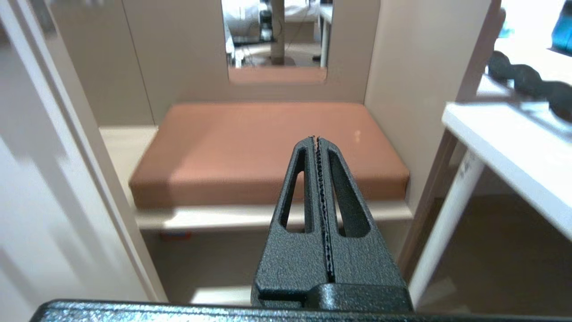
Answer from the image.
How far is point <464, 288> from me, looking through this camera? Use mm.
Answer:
1034 millimeters
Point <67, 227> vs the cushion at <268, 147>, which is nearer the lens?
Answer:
Point <67, 227>
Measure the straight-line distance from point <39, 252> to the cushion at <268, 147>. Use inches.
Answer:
21.2 inches
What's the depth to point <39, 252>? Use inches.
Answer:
21.9 inches
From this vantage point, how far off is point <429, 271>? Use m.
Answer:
0.744 meters
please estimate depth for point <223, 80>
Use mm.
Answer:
997 millimeters
